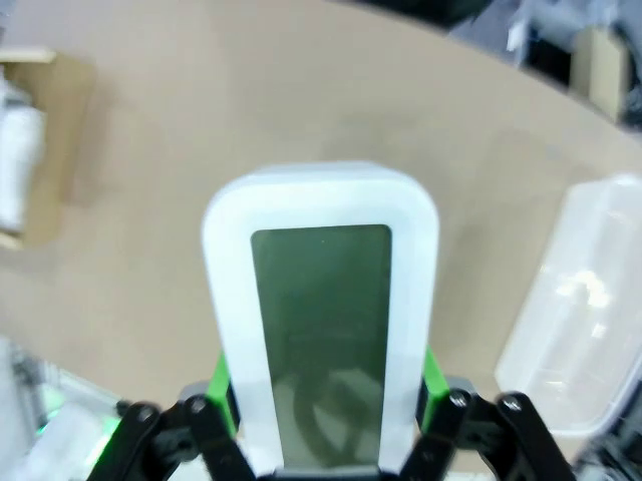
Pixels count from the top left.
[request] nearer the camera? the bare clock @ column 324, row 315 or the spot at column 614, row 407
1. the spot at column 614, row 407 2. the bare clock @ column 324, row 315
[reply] 2. the bare clock @ column 324, row 315
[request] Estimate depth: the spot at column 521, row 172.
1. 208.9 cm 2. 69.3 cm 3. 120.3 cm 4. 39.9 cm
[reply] 4. 39.9 cm
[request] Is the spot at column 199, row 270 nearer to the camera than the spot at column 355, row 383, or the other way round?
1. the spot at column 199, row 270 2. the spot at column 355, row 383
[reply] 2. the spot at column 355, row 383
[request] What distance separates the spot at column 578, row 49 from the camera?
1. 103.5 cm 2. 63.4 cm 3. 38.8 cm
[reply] 1. 103.5 cm
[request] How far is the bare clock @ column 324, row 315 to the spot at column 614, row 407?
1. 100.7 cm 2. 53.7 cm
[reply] 2. 53.7 cm
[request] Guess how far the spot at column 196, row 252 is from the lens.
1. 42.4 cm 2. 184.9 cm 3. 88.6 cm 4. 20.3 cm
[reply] 1. 42.4 cm
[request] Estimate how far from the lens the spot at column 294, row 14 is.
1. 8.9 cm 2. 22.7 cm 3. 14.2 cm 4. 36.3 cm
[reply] 4. 36.3 cm
